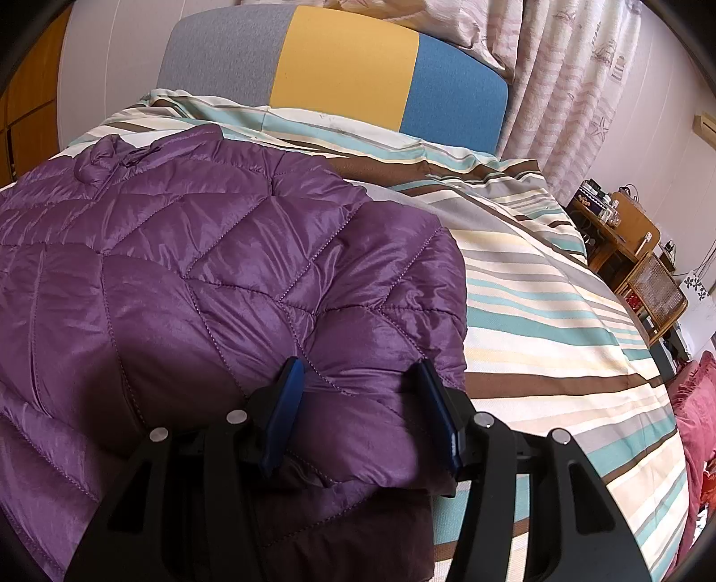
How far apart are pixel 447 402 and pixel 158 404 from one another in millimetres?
107

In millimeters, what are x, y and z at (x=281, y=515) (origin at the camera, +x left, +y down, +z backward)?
(27, 77, -73)

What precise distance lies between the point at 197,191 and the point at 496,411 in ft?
0.738

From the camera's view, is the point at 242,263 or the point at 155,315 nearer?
the point at 155,315

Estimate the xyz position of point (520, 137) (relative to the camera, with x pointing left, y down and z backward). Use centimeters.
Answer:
(-62.8, -62.7, -78.7)

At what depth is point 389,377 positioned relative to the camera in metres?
0.107

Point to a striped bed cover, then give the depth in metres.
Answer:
[560,314], 0.204 metres

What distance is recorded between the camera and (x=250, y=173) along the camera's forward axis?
6.56 inches

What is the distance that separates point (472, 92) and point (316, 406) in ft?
3.228

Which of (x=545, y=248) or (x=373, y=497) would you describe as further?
(x=545, y=248)

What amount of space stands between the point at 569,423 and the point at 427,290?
0.139 m

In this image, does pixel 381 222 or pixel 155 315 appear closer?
pixel 155 315

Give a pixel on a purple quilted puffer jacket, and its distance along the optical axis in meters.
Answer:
(215, 269), 0.120 meters

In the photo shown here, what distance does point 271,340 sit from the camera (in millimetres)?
109

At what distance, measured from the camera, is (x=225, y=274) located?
120 mm

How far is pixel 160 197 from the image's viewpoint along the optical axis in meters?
0.140

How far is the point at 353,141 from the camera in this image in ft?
2.083

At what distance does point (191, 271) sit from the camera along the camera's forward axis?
0.378 feet

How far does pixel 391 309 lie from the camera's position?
124mm

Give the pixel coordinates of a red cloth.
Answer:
(698, 403)
